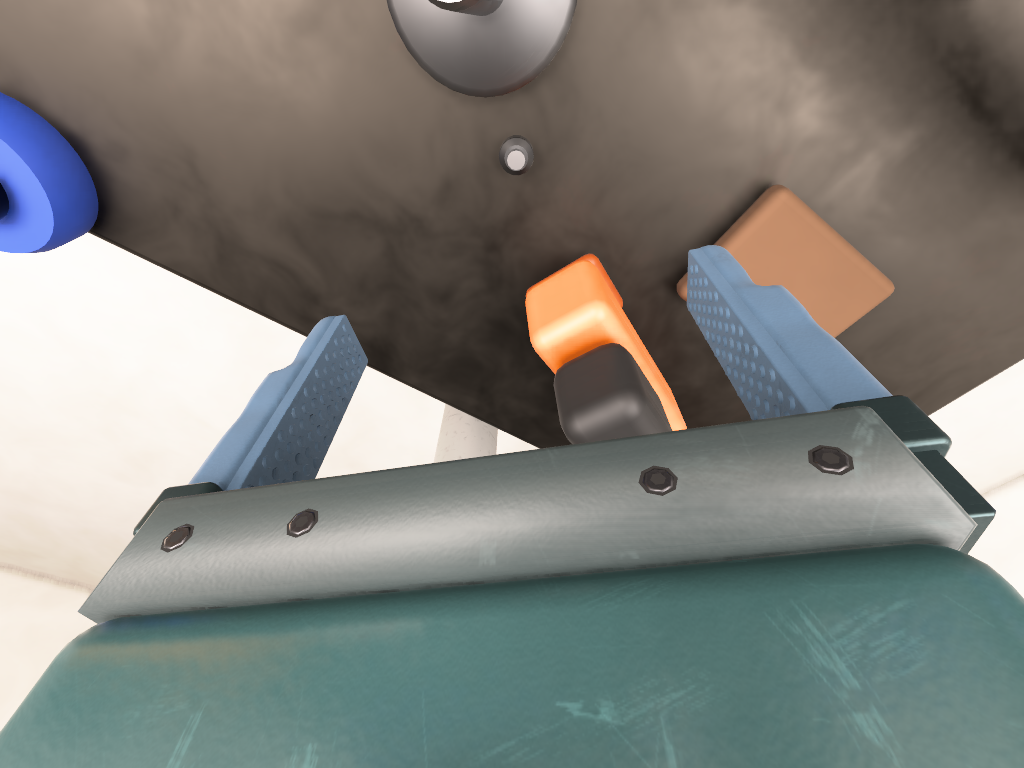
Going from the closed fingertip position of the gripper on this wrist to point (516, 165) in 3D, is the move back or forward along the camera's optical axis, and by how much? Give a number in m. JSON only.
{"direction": "forward", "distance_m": 0.153}

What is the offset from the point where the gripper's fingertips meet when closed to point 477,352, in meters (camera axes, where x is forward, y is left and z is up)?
(0.269, 0.032, 0.005)

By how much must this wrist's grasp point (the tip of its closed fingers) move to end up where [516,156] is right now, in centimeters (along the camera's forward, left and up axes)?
(15.0, -0.2, 12.5)

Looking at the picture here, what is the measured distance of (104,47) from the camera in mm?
283

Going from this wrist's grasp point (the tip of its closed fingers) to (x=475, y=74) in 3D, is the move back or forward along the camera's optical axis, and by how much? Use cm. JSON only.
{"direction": "forward", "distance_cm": 12.6}

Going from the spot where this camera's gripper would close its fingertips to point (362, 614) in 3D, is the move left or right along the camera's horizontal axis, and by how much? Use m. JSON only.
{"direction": "left", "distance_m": 0.018}

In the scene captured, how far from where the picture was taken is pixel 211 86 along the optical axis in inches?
11.60

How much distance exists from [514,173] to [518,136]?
0.023 metres

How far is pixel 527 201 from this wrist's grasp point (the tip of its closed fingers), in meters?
0.215

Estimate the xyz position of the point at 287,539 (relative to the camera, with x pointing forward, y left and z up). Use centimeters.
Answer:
(6.4, 3.2, -2.2)

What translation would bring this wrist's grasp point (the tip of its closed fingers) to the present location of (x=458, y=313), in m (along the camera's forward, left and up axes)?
(0.244, 0.047, 0.037)

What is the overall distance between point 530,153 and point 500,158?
2.1cm

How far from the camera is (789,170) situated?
31.9 cm

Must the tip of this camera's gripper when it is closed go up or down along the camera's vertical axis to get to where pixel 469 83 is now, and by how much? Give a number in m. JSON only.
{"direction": "up", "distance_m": 0.160}

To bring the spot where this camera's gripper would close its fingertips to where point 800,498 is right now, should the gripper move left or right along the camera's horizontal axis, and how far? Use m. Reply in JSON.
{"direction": "right", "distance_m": 0.033}

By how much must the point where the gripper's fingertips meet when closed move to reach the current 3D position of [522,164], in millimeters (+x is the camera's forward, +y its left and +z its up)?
(153, -6, 122)

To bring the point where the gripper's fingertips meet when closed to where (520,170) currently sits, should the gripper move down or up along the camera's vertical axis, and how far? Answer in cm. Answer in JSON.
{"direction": "up", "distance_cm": 12.1}

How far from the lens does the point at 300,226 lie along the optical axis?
0.350m

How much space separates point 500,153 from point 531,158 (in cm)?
2.1

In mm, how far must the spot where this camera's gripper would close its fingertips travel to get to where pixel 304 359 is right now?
66
